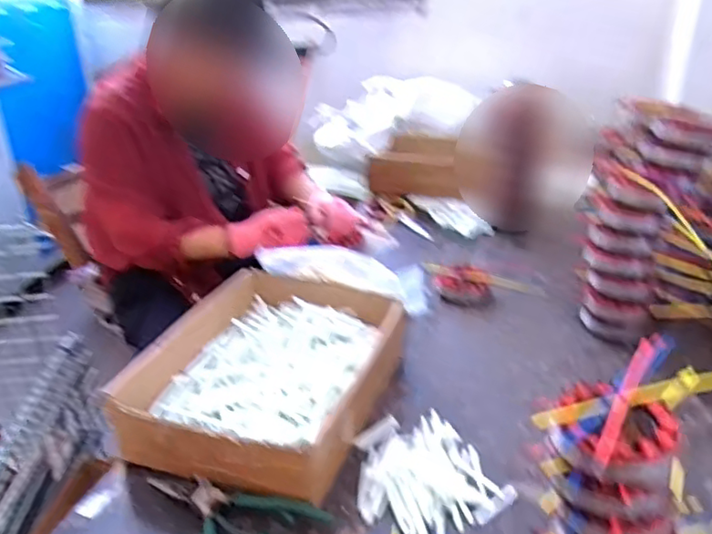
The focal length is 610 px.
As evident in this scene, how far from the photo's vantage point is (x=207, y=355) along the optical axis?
0.771 meters

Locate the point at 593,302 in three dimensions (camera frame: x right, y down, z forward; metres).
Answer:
(0.339, 0.051, 0.869)

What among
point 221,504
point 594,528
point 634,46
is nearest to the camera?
point 594,528

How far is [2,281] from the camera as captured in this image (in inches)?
50.07

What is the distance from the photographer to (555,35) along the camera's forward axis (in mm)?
2028

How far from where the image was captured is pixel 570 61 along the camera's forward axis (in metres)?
2.046

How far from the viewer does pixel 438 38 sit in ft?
6.651

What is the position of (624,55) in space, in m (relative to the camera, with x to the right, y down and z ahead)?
(0.883, -0.698, 2.011)

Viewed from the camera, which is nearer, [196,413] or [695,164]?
[196,413]

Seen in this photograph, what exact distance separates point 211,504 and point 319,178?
1038mm

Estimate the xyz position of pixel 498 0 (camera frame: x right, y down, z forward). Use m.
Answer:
(0.465, -0.872, 1.996)

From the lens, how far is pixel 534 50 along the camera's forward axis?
2055 mm

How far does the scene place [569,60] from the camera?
204.8 cm

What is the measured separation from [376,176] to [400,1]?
92.0cm

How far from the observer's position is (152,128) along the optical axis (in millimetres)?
1086

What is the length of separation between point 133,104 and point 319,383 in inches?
25.66

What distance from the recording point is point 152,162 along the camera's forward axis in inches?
42.82

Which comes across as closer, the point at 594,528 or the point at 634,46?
the point at 594,528

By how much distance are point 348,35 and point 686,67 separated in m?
0.984

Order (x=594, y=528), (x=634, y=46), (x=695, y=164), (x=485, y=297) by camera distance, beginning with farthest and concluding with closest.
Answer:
1. (x=634, y=46)
2. (x=485, y=297)
3. (x=695, y=164)
4. (x=594, y=528)

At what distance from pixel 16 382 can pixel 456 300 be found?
94.5 centimetres

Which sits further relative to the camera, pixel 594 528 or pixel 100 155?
pixel 100 155

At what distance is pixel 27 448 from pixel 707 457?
0.996 meters
